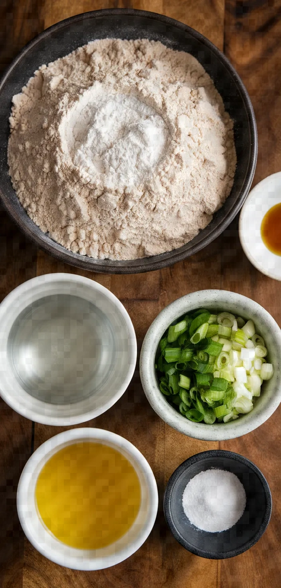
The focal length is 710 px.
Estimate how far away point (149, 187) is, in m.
0.54
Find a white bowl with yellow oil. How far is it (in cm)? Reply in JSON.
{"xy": [98, 504], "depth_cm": 56.1}
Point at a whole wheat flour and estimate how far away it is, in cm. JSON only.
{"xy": [121, 148], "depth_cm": 53.2}
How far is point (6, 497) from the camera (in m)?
0.59
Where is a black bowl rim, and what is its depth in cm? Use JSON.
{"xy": [201, 458], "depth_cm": 54.2}
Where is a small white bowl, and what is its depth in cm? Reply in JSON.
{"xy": [57, 545], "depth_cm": 54.6}
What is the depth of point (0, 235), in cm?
60.1
